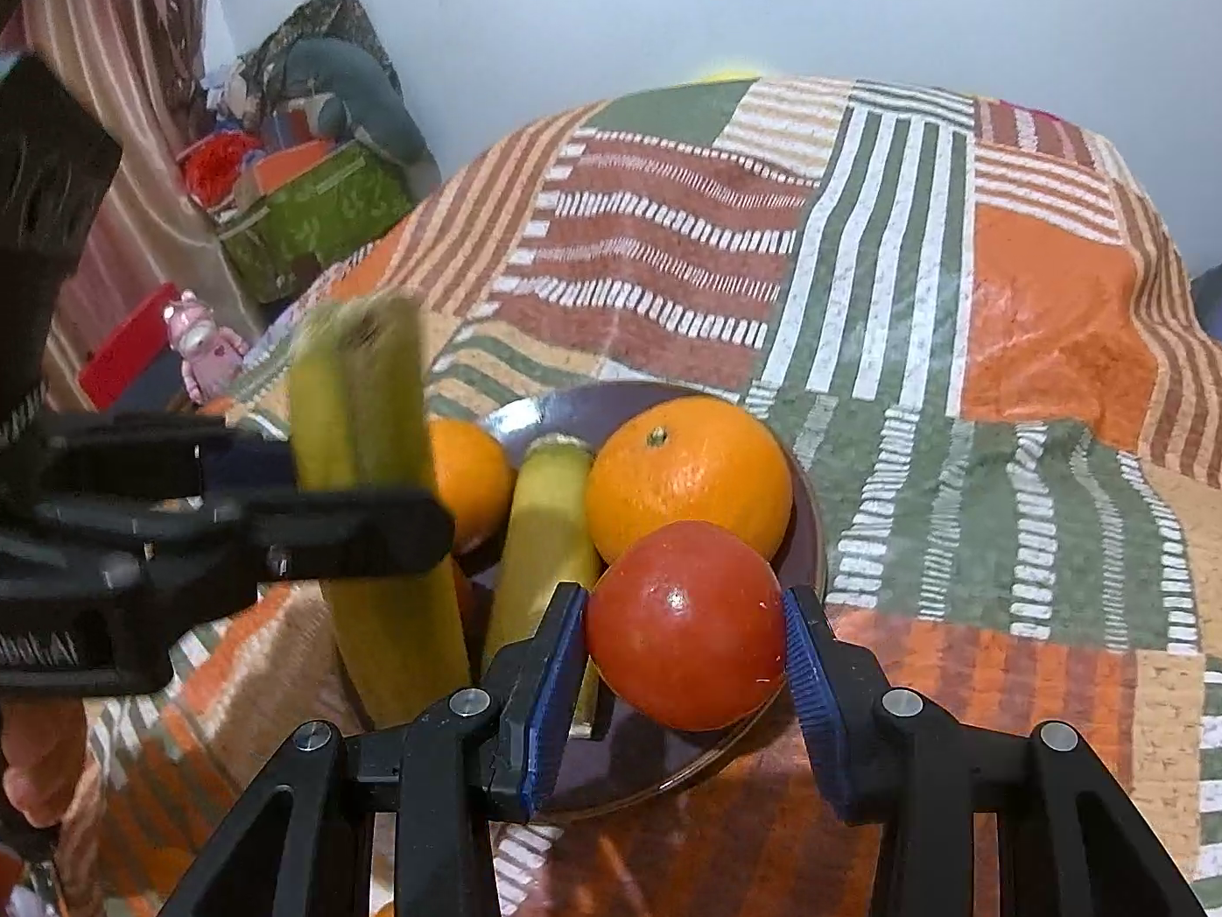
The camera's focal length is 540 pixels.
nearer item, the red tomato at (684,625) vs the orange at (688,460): the red tomato
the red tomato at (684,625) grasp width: 4.3 cm
